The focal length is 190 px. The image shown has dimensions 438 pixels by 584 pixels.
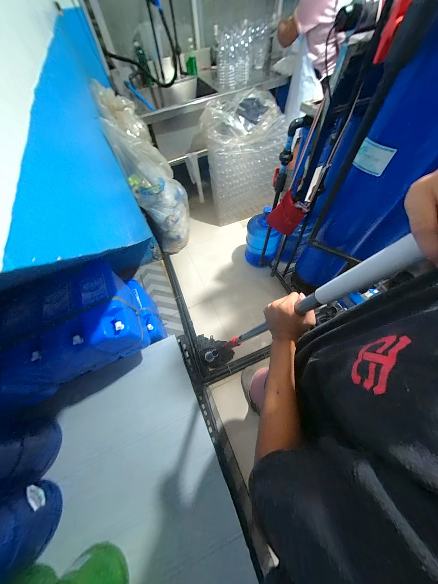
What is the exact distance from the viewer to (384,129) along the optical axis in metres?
0.595

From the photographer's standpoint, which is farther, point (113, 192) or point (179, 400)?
point (113, 192)

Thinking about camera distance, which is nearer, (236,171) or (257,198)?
(236,171)

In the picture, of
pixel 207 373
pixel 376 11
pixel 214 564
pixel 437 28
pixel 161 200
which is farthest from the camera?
pixel 161 200

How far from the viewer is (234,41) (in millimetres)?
1311

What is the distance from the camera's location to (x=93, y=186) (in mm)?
1164

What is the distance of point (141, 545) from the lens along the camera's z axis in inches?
29.01

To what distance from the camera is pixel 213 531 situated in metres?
0.778

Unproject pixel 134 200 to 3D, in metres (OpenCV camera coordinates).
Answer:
(-0.573, -0.621, 1.292)

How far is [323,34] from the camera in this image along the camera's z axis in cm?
104.8

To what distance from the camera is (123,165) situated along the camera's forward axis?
3.640ft

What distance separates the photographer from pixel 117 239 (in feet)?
4.659

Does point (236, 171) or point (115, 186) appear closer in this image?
point (115, 186)

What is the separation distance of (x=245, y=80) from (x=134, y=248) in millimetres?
1498

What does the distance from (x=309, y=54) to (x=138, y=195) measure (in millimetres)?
1303

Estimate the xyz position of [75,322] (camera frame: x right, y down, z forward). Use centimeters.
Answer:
(-61.0, 13.2, 80.6)

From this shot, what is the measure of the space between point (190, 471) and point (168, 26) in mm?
2691

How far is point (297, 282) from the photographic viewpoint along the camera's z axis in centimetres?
146.5

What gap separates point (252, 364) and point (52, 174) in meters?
1.604

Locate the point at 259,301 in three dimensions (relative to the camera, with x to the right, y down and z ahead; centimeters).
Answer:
(31.0, 7.6, 144.7)

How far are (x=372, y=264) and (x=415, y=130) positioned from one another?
70.9 centimetres

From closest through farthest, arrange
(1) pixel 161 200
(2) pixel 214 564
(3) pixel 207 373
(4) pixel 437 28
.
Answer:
(4) pixel 437 28 < (2) pixel 214 564 < (3) pixel 207 373 < (1) pixel 161 200

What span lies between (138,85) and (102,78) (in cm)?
37.0
